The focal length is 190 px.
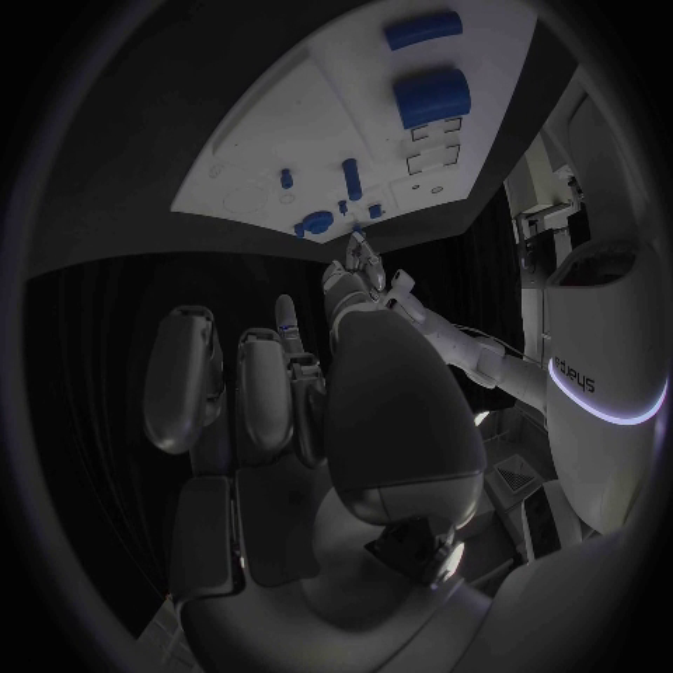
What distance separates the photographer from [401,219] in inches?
16.85

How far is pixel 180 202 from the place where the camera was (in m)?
0.166

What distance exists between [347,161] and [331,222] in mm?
173

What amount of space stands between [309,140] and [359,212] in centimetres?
23.5

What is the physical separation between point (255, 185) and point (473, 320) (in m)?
1.502

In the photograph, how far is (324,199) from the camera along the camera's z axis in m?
0.281

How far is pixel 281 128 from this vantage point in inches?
4.61

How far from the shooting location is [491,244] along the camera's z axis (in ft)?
3.434

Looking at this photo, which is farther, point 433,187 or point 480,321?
point 480,321

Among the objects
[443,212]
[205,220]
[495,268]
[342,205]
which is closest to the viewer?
[205,220]

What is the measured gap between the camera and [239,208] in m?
0.233

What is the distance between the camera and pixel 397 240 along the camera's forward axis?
626 millimetres

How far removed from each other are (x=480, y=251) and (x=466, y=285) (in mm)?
245

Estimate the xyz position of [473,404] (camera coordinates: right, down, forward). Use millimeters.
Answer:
(1101, 434, 1185)

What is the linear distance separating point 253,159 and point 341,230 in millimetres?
322

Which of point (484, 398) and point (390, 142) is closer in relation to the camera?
point (390, 142)

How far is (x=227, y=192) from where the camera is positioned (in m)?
0.191

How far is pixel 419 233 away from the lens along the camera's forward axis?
569mm

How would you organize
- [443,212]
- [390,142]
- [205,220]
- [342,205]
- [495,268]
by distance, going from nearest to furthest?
[390,142]
[205,220]
[342,205]
[443,212]
[495,268]

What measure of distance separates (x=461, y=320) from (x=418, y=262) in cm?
47.3

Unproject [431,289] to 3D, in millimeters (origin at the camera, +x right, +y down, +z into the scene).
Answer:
(700, -258, 1206)

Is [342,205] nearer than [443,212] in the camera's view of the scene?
Yes

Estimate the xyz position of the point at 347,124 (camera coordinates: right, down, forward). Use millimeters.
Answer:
(13, -151, 127)
